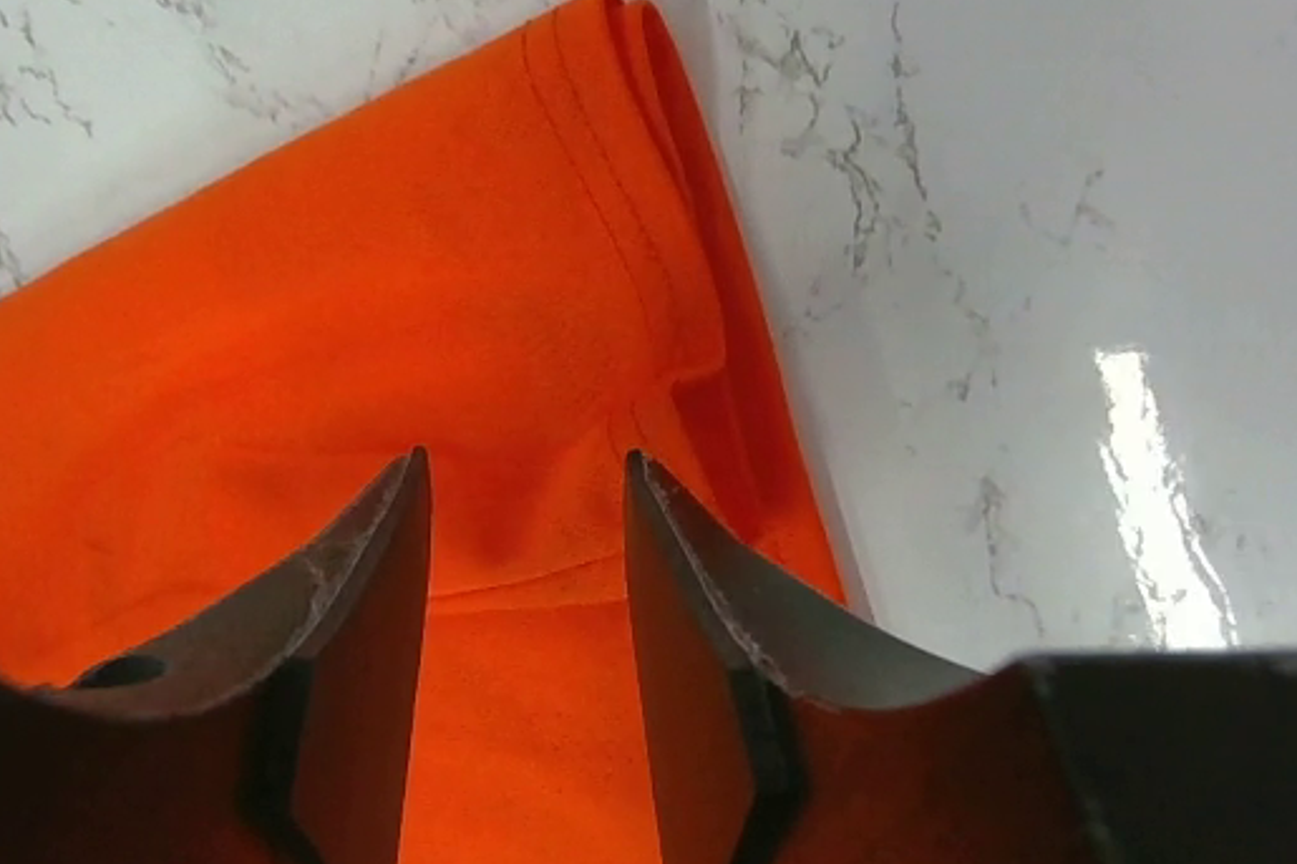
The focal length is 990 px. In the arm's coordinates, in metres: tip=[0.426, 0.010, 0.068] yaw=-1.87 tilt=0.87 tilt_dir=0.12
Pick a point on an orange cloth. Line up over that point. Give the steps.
Orange cloth: pixel (494, 268)
Going straight down, the gripper lands at: (625, 435)
Offset right in the picture ≈ -0.028 m
Offset up in the picture ≈ 0.032 m
Picture right, in the arm's axes = (cos(yaw), sin(yaw)) = (cos(-1.87), sin(-1.87)) = (-0.295, -0.956)
Picture up, in the arm's axes = (-sin(yaw), cos(yaw)) = (0.956, -0.295)
Move = offset right * picture right + offset up * picture up = -0.028 * (-0.295, -0.956) + 0.032 * (0.956, -0.295) = (0.039, 0.017) m
New position = tip + move = (0.426, 0.010) + (0.039, 0.017) = (0.465, 0.027) m
Distance to move = sqrt(0.039^2 + 0.017^2) = 0.043 m
Lined up already (within 0.02 m)? 0.043 >= 0.02, so no
